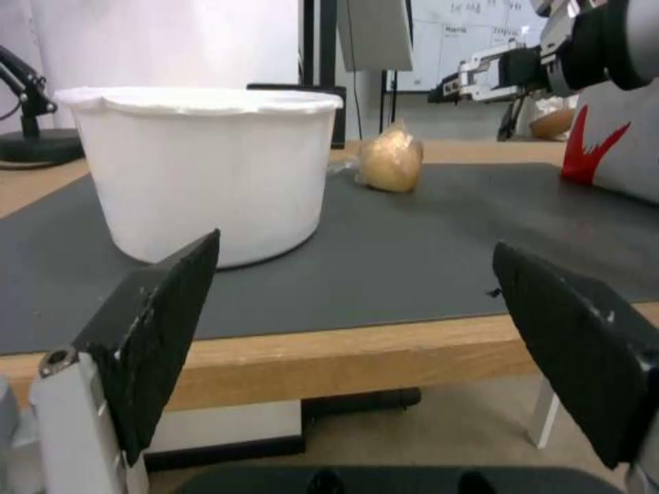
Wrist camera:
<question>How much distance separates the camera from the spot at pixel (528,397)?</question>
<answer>129.4 centimetres</answer>
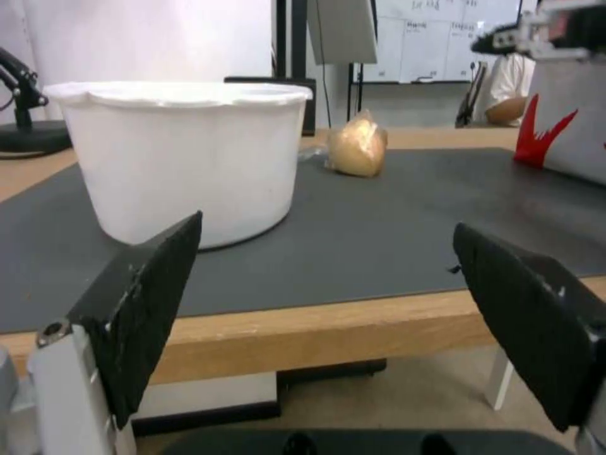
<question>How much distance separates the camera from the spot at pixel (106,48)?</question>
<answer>68.2 centimetres</answer>
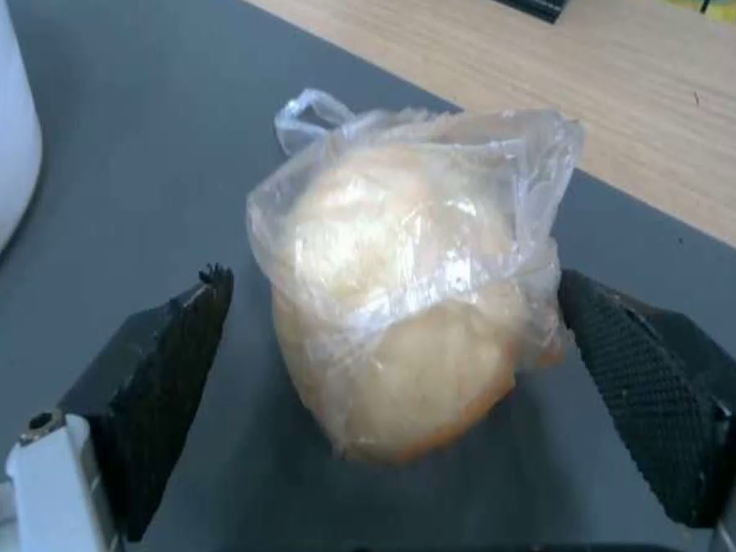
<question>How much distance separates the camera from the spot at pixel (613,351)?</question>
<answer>9.8 centimetres</answer>
